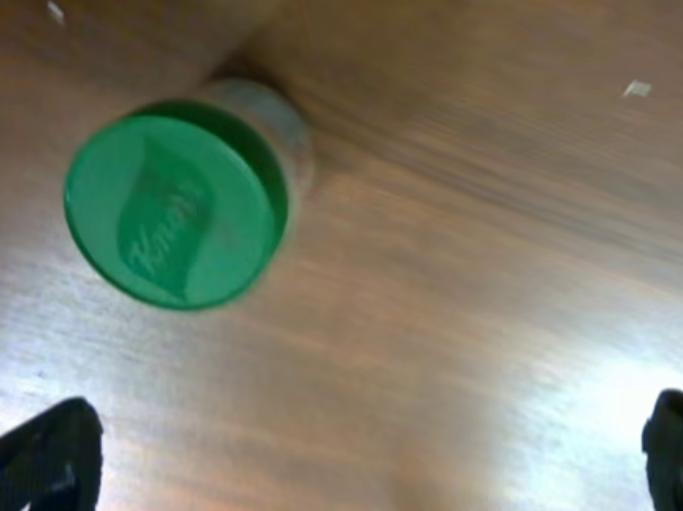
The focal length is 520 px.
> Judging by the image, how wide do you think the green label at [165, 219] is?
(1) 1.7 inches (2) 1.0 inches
2
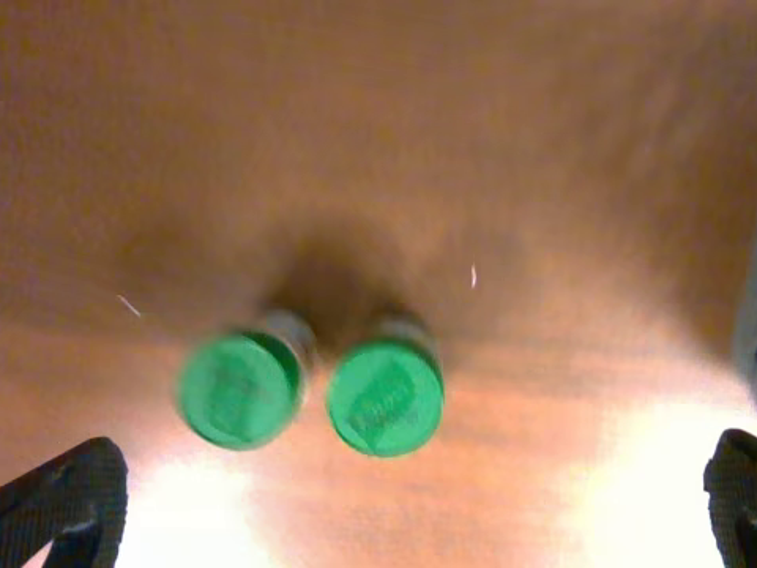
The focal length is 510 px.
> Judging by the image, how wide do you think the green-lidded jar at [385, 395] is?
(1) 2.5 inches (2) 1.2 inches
1
